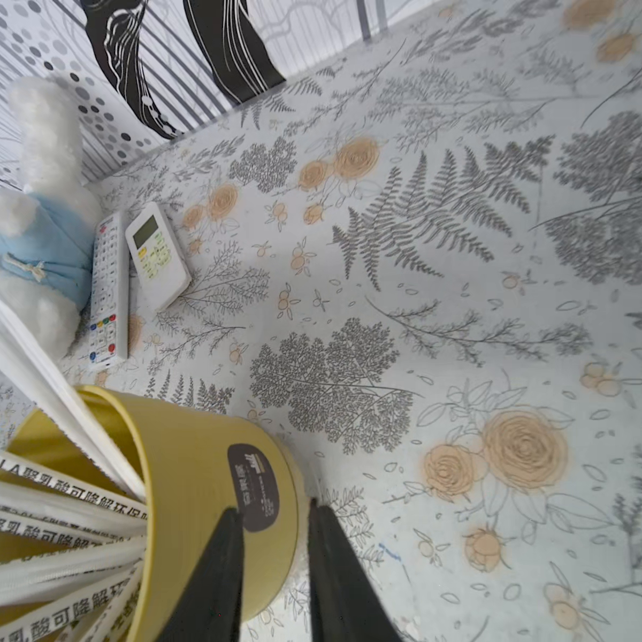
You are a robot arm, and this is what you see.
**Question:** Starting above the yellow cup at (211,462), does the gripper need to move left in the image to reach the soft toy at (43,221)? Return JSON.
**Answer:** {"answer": "yes"}

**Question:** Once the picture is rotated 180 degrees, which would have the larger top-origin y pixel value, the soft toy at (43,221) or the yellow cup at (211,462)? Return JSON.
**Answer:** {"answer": "the soft toy"}

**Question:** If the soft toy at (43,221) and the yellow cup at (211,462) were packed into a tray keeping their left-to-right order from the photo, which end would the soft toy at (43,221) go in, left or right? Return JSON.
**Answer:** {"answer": "left"}

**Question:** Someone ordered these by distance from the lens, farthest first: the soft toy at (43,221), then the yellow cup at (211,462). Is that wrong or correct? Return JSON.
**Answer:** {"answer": "correct"}

